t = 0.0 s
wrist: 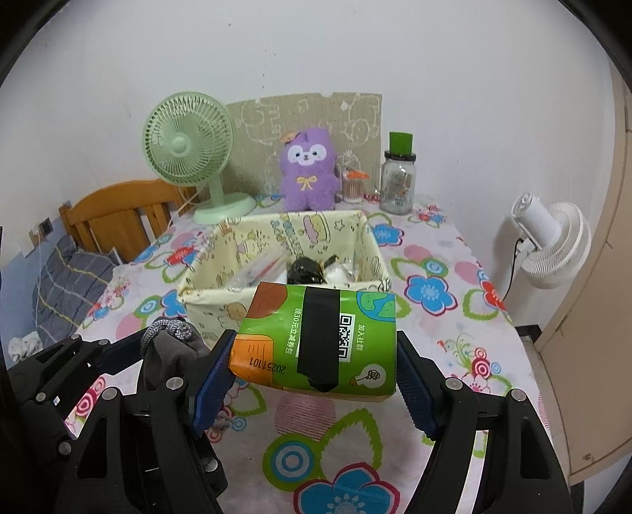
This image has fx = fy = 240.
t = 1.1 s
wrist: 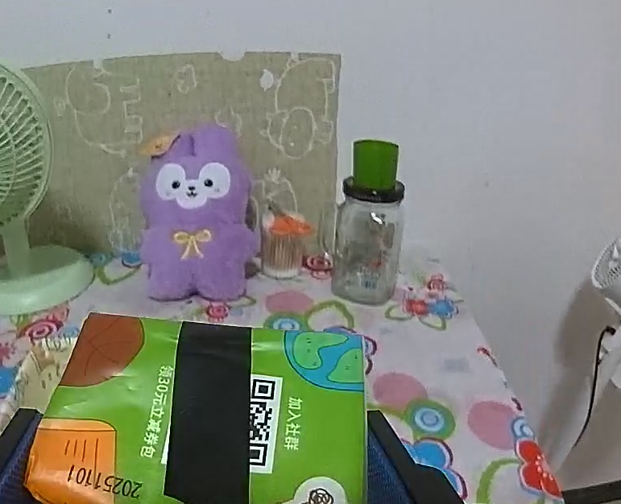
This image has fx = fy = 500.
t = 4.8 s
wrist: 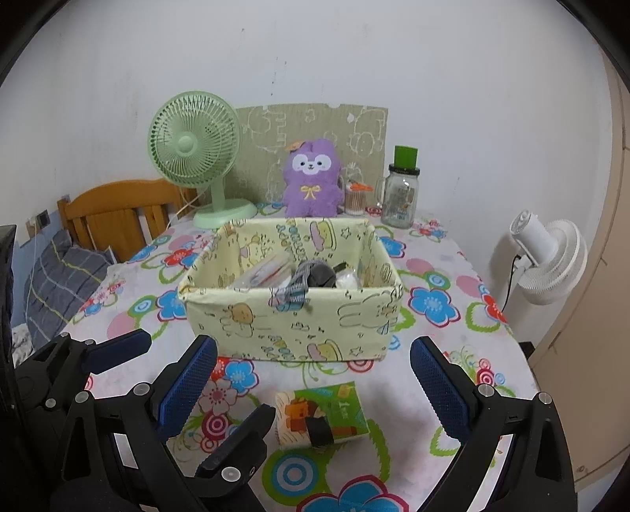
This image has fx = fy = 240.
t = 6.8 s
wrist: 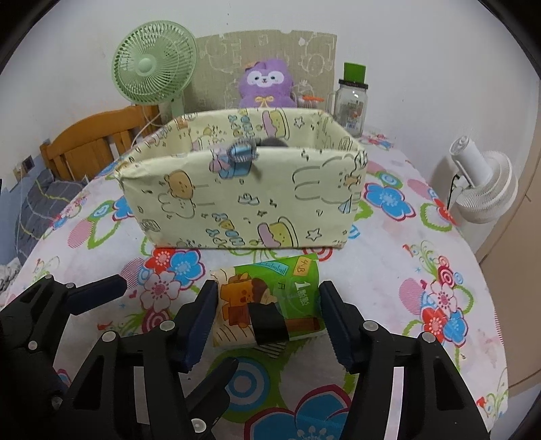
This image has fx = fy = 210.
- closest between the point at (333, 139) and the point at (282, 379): the point at (282, 379)
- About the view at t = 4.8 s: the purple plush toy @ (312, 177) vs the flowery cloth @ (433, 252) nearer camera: the flowery cloth
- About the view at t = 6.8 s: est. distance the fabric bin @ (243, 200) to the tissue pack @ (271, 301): 7.5 centimetres
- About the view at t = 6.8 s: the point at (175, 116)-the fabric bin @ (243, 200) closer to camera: the fabric bin @ (243, 200)
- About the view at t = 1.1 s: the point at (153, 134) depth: 64.1 centimetres
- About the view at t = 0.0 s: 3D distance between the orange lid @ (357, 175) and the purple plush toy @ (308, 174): 11.2 centimetres
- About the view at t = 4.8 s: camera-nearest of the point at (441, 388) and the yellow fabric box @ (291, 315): the point at (441, 388)
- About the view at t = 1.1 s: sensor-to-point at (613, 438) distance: 99.1 centimetres
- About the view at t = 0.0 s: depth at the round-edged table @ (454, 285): 33.1 centimetres
